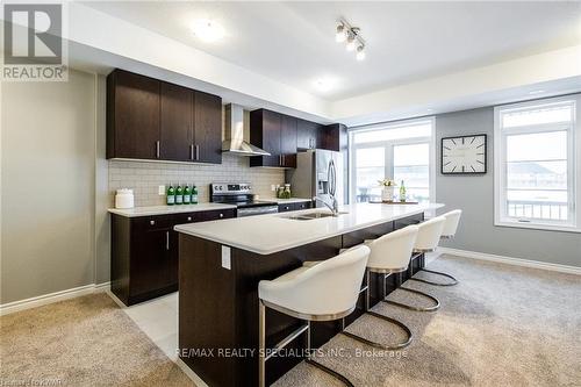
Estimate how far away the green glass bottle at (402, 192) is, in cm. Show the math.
Opposite edges: (402, 179), (402, 202)
Real size ≈ 34.6 cm
Apparent size = 202 - 179 = 23 px
Focal length ≈ 280 px
Depth = focal length × real size / apparent size = 280 × 34.6 / 23 = 421.2 cm
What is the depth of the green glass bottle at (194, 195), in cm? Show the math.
Opposite edges: (194, 185), (194, 203)
Real size ≈ 26.0 cm
Apparent size = 203 - 185 = 18 px
Depth = focal length × real size / apparent size = 280 × 26.0 / 18 = 404.4 cm
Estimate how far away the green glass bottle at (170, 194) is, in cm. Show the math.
Opposite edges: (170, 184), (171, 205)
Real size ≈ 27.3 cm
Apparent size = √((171 - 170)² + (205 - 184)²) = 21 px
Depth = focal length × real size / apparent size = 280 × 27.3 / 21 = 364.0 cm
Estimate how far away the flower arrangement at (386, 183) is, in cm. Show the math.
Opposite edges: (378, 183), (396, 183)
Real size ≈ 26.5 cm
Apparent size = 396 - 378 = 18 px
Depth = focal length × real size / apparent size = 280 × 26.5 / 18 = 412.2 cm
